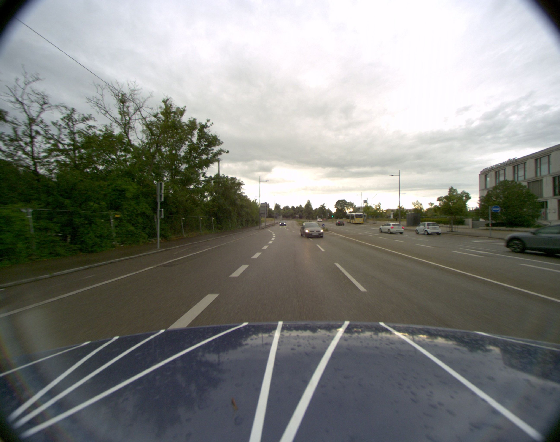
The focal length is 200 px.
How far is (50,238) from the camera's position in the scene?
7.89 metres

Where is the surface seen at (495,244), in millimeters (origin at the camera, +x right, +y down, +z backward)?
(16598, 1633, -15207)

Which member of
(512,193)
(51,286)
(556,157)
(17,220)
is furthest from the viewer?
(556,157)

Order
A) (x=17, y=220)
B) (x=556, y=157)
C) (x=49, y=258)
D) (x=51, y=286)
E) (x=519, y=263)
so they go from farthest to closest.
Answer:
(x=556, y=157)
(x=49, y=258)
(x=519, y=263)
(x=17, y=220)
(x=51, y=286)

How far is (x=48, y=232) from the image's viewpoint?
27.4 feet

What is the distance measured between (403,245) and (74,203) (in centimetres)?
1901

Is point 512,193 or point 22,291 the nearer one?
point 22,291

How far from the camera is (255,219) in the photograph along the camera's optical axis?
163ft

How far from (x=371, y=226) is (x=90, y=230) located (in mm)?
46136

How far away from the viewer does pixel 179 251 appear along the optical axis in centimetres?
1143

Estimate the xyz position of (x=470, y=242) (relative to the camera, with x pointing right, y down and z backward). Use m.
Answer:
(16.12, 1.62, -16.69)

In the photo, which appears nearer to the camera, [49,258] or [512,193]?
[49,258]

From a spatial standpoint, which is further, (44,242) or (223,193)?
(223,193)

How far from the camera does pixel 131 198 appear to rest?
41.5 ft

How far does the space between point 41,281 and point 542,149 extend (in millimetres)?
62297

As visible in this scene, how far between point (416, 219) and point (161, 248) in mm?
45199

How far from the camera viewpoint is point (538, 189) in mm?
35665

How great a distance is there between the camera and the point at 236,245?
14305mm

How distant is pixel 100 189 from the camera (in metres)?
10.4

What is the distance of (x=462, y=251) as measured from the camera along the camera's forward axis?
419 inches

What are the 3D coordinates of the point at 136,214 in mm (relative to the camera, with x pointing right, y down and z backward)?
(-9260, -535, -12546)

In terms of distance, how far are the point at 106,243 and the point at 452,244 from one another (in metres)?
22.2

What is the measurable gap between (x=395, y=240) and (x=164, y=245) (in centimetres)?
1774
